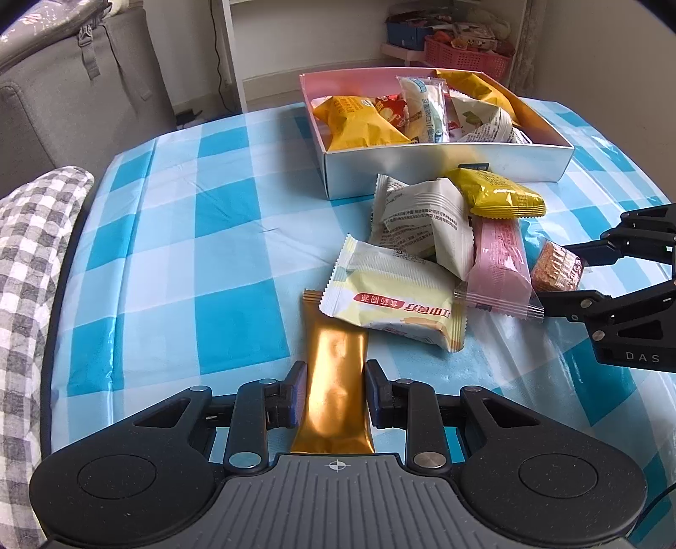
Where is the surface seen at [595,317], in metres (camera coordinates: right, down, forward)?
(0.138, 0.014, 0.128)

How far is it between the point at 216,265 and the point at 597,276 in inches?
11.96

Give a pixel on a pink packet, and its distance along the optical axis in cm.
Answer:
[498, 266], 17.0 cm

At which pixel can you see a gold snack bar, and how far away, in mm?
(336,379), 145 mm

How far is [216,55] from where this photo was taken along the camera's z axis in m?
0.815

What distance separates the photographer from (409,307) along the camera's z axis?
17.9 cm

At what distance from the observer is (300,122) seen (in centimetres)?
32.0

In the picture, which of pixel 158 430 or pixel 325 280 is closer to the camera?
pixel 158 430

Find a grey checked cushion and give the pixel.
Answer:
(29, 270)

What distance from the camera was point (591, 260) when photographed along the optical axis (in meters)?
0.172

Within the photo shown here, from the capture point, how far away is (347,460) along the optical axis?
61mm

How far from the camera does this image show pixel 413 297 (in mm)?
183

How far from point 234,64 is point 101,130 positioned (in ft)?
1.412

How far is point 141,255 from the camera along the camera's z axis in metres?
0.217

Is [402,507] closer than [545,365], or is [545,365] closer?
[402,507]

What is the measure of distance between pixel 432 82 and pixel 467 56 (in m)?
0.830

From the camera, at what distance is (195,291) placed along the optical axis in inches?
7.88

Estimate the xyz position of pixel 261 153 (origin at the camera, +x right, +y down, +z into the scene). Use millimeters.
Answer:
(-76, -137, 285)

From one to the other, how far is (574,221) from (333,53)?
1222mm

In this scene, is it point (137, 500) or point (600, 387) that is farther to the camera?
point (600, 387)

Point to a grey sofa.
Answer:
[80, 84]

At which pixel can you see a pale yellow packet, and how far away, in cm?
(397, 303), 18.0 cm

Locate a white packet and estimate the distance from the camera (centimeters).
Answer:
[422, 219], 18.3 centimeters
